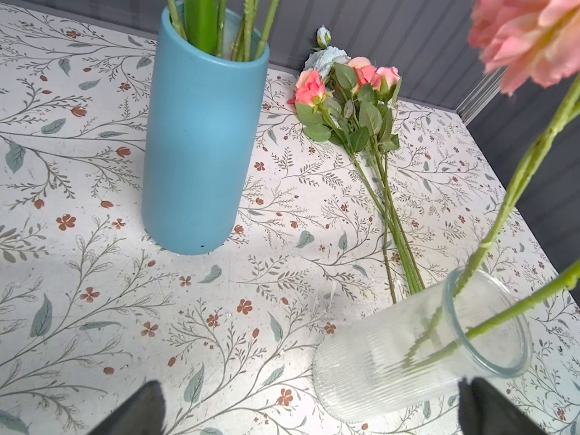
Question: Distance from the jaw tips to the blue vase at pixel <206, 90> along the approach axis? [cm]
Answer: About 15.3 centimetres

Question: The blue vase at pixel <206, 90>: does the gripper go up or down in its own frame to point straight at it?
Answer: Up

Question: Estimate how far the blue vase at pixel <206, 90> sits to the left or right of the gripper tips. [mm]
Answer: Left 68 millimetres

